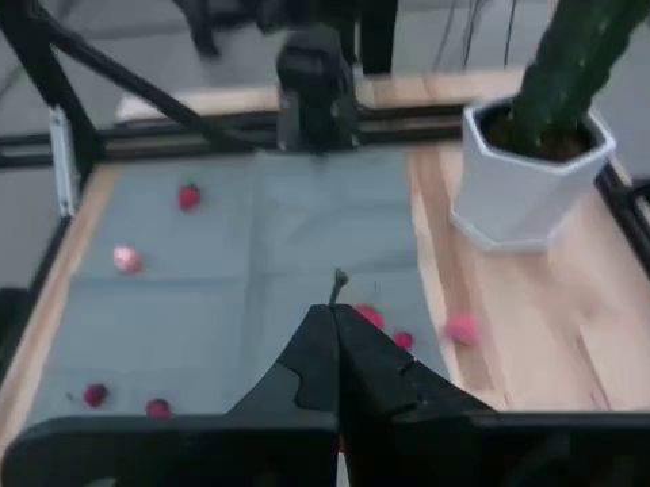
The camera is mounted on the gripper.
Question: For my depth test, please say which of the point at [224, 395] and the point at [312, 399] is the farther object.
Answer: Farther: the point at [224, 395]

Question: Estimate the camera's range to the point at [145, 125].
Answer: About 70.7 cm.

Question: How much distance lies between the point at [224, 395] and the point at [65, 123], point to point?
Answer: Just about 45.2 cm.

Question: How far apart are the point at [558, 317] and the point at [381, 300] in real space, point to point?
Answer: roughly 18.7 cm

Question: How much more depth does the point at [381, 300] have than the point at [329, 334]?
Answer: Depth difference is 42.0 cm.

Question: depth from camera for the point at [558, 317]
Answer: 48.9 cm from the camera.

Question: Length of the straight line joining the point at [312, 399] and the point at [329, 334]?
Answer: Straight line: 2.6 cm.

